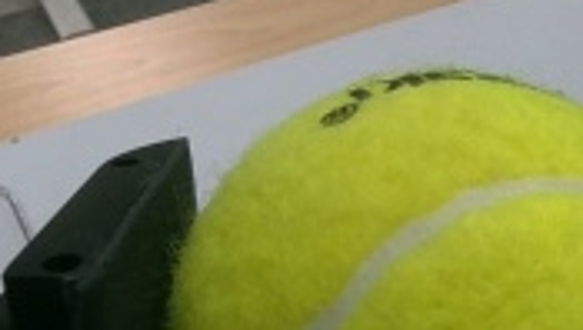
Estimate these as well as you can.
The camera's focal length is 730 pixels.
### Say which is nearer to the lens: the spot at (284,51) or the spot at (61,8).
spot at (284,51)

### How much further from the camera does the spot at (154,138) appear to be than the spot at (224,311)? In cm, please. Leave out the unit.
31

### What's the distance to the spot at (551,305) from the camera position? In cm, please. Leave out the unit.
7

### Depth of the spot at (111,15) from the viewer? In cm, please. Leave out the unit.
171

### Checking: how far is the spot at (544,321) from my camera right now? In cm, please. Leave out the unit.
7

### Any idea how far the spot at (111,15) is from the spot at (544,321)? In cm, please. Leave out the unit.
173

